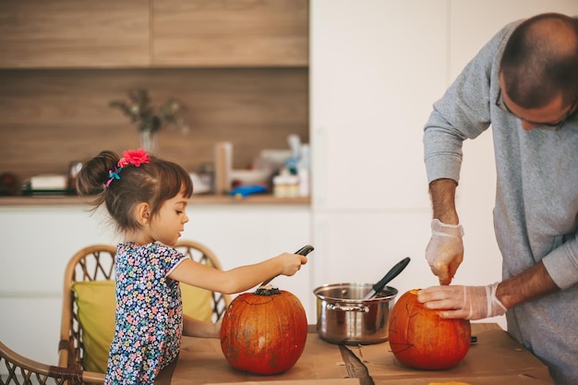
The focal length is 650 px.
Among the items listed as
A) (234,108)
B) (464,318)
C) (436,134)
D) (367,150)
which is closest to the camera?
(464,318)

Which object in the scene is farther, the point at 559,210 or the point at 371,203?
the point at 371,203

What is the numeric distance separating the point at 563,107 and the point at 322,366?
666 millimetres

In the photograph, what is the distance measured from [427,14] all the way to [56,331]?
2269 millimetres

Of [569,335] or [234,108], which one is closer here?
[569,335]

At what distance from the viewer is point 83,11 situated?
3189 millimetres

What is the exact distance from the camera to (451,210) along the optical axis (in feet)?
4.99

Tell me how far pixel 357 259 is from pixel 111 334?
1419 mm

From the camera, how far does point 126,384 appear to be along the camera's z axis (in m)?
1.42

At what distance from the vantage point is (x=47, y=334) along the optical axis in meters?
3.07

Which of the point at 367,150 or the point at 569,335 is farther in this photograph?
the point at 367,150

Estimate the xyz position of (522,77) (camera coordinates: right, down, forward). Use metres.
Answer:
(0.41, -0.20, 1.13)

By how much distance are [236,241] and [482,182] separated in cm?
117

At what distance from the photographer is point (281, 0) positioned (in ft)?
10.5

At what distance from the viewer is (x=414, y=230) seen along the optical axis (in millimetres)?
3012

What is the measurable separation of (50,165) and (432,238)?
2.68m

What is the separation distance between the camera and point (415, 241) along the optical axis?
9.90 feet

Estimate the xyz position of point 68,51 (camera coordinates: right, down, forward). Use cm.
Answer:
(-109, -70, 321)

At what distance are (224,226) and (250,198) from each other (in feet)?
0.60

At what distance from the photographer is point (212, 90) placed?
3568 millimetres

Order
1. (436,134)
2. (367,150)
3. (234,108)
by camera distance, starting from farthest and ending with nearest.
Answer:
(234,108), (367,150), (436,134)

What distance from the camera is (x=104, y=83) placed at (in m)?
3.55

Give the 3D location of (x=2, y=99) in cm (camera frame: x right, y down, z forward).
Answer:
(-157, -51, 357)
